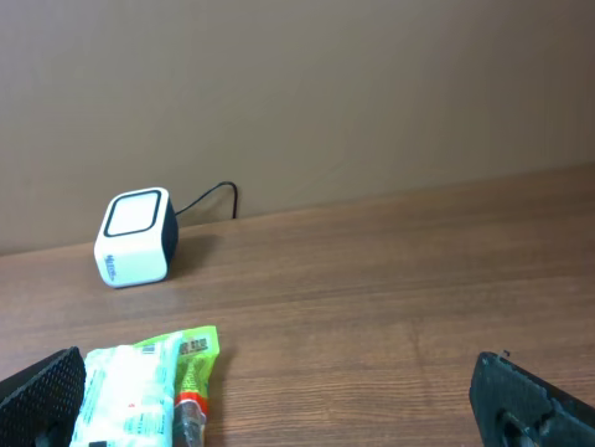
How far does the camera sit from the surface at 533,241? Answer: about 44.9 cm
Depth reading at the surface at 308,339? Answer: about 36.9 cm
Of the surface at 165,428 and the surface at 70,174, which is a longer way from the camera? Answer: the surface at 70,174
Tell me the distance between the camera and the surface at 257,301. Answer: about 43.6 cm
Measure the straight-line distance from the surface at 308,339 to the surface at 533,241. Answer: about 27.4 cm
